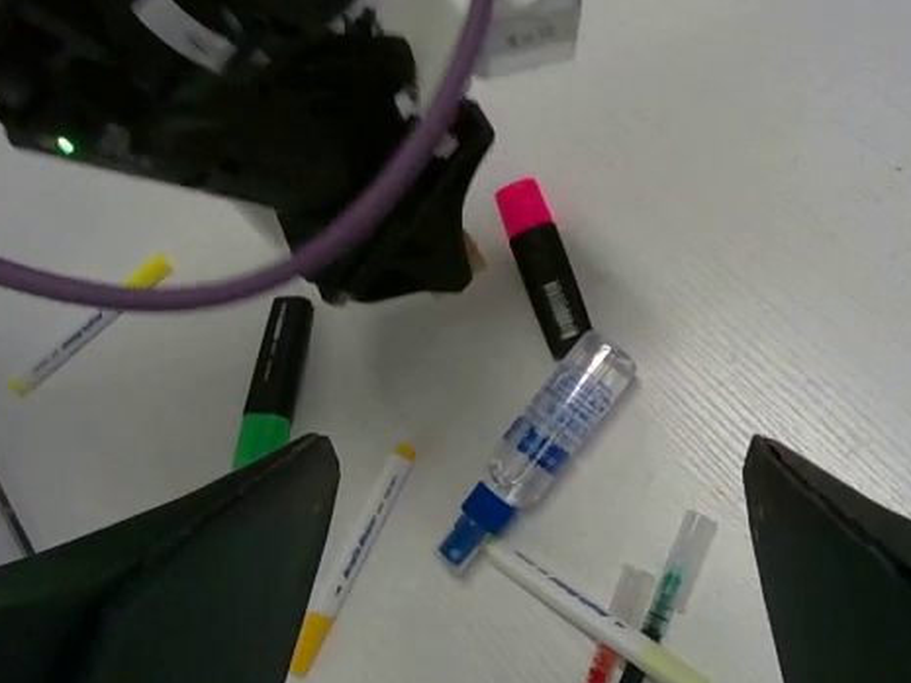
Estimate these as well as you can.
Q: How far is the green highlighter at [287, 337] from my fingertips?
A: 12.6 inches.
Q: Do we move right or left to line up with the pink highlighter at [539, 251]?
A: The answer is left.
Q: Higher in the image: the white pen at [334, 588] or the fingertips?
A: The fingertips are higher in the image.
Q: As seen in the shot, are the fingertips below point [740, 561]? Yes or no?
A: No.
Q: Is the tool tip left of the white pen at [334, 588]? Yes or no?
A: No
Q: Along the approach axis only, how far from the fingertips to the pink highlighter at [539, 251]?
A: Around 8.9 inches forward.
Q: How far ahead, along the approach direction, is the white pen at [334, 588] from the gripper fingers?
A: The white pen at [334, 588] is 2.9 inches ahead.
